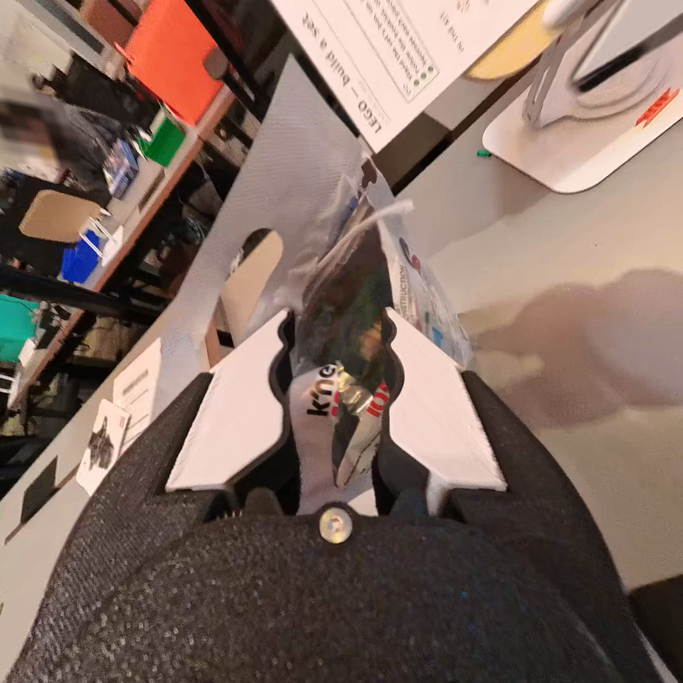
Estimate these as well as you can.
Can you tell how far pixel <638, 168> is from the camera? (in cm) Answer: about 29.2 centimeters
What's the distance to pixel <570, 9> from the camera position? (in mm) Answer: about 198 millimeters
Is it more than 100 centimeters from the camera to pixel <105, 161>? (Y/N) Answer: Y
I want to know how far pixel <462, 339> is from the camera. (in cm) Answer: about 30.1 centimeters
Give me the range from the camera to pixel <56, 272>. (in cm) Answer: about 246.0 centimeters
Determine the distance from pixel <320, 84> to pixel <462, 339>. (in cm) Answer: about 111.9 centimeters
